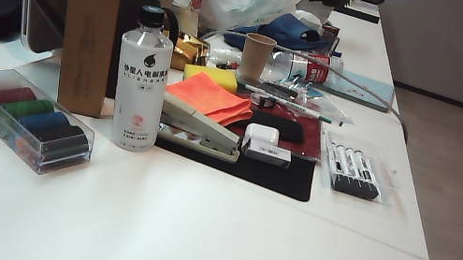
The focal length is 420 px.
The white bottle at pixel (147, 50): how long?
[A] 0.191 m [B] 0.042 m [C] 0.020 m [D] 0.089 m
A
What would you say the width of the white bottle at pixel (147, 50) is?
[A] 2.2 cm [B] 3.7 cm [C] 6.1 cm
C
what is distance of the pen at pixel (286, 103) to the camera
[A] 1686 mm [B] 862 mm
B
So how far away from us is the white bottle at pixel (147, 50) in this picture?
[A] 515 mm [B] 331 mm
A
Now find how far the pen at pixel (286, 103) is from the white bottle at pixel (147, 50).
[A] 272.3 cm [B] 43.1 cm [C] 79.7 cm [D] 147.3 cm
B
